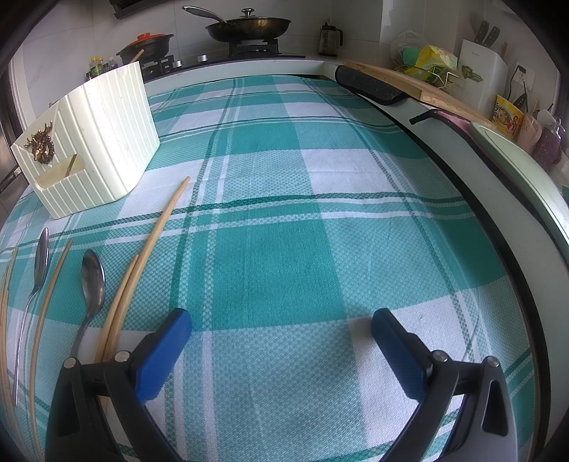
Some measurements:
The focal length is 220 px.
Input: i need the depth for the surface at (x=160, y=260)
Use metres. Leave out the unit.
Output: 0.132
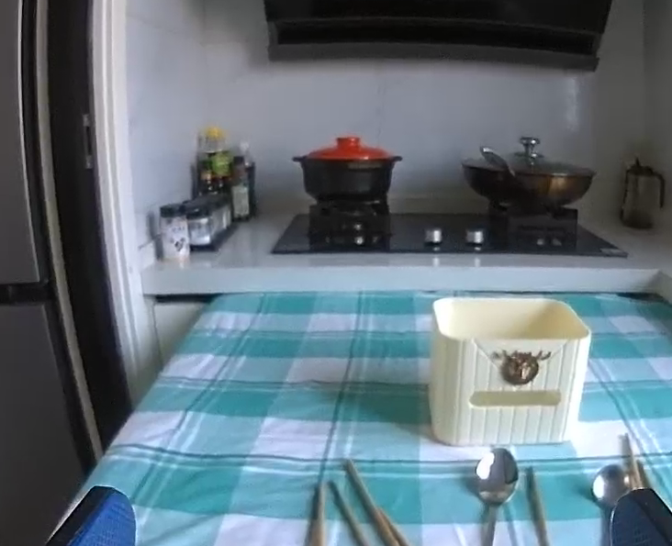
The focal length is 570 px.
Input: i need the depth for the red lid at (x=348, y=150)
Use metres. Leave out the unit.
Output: 1.256
